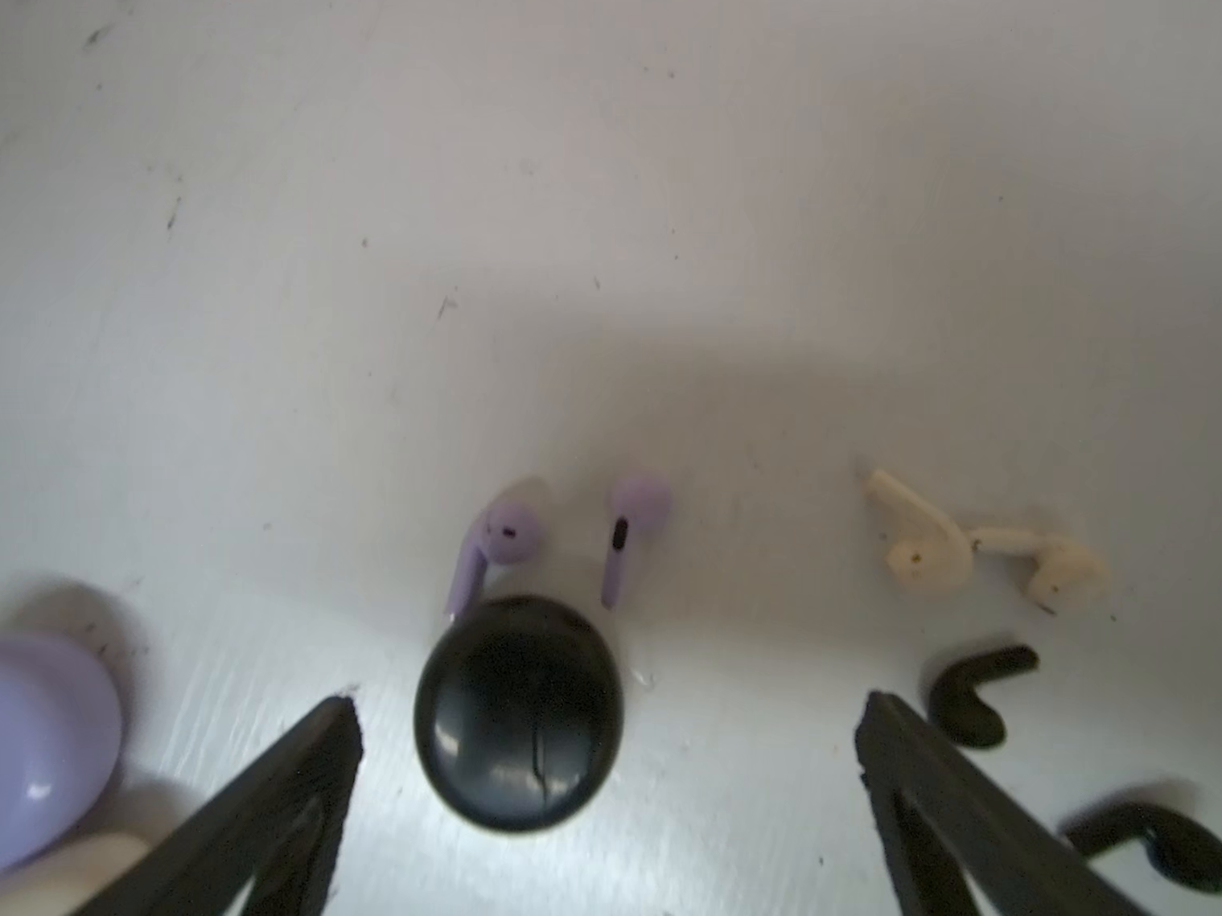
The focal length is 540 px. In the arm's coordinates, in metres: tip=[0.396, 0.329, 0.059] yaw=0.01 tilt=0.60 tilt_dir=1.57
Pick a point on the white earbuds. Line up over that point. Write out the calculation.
White earbuds: pixel (917, 548)
Going straight down, the gripper lands at: (603, 671)
Gap right in the picture: about 0.078 m
Gap up in the picture: about 0.024 m
Picture right, in the arm's axes = (cos(yaw), sin(yaw)) = (cos(0.01), sin(0.01)) = (1.000, 0.010)
Picture up, in the arm's axes = (-sin(yaw), cos(yaw)) = (-0.010, 1.000)
Move = gap right * picture right + gap up * picture up = 0.078 * (1.000, 0.010) + 0.024 * (-0.010, 1.000) = (0.078, 0.025) m
Goal = tip + move = (0.396, 0.329) + (0.078, 0.025) = (0.474, 0.354) m
Distance to move = sqrt(0.078^2 + 0.025^2) = 0.082 m
Already lined up (within 0.02 m)? 0.082 >= 0.02, so no
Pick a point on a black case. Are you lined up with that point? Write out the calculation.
Black case: pixel (519, 716)
Going straight down, the gripper lands at: (603, 671)
Gap right in the picture: about -0.018 m
Gap up in the picture: about -0.009 m
Picture right, in the arm's axes = (cos(yaw), sin(yaw)) = (cos(0.01), sin(0.01)) = (1.000, 0.010)
Picture up, in the arm's axes = (-sin(yaw), cos(yaw)) = (-0.010, 1.000)
Move = gap right * picture right + gap up * picture up = -0.018 * (1.000, 0.010) + (-0.009) * (-0.010, 1.000) = (-0.018, -0.009) m
Goal = tip + move = (0.396, 0.329) + (-0.018, -0.009) = (0.378, 0.320) m
Distance to move = sqrt((-0.018)^2 + (-0.009)^2) = 0.02012 m
Lined up (within 0.02 m)? 0.02012 >= 0.02, so no
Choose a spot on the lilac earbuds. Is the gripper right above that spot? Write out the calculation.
Lilac earbuds: pixel (507, 536)
Going straight down, the gripper lands at: (603, 671)
Gap right in the picture: about -0.024 m
Gap up in the picture: about 0.027 m
Picture right, in the arm's axes = (cos(yaw), sin(yaw)) = (cos(0.01), sin(0.01)) = (1.000, 0.010)
Picture up, in the arm's axes = (-sin(yaw), cos(yaw)) = (-0.010, 1.000)
Move = gap right * picture right + gap up * picture up = -0.024 * (1.000, 0.010) + 0.027 * (-0.010, 1.000) = (-0.024, 0.027) m
Goal = tip + move = (0.396, 0.329) + (-0.024, 0.027) = (0.372, 0.356) m
Distance to move = sqrt((-0.024)^2 + 0.027^2) = 0.036 m
Lined up (within 0.02 m)? 0.036 >= 0.02, so no
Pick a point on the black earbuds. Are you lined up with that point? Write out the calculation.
Black earbuds: pixel (966, 700)
Going straight down, the gripper lands at: (603, 671)
Gap right in the picture: about 0.089 m
Gap up in the picture: about -0.010 m
Picture right, in the arm's axes = (cos(yaw), sin(yaw)) = (cos(0.01), sin(0.01)) = (1.000, 0.010)
Picture up, in the arm's axes = (-sin(yaw), cos(yaw)) = (-0.010, 1.000)
Move = gap right * picture right + gap up * picture up = 0.089 * (1.000, 0.010) + (-0.010) * (-0.010, 1.000) = (0.089, -0.009) m
Goal = tip + move = (0.396, 0.329) + (0.089, -0.009) = (0.485, 0.320) m
Distance to move = sqrt(0.089^2 + (-0.009)^2) = 0.089 m
Lined up (within 0.02 m)? 0.089 >= 0.02, so no
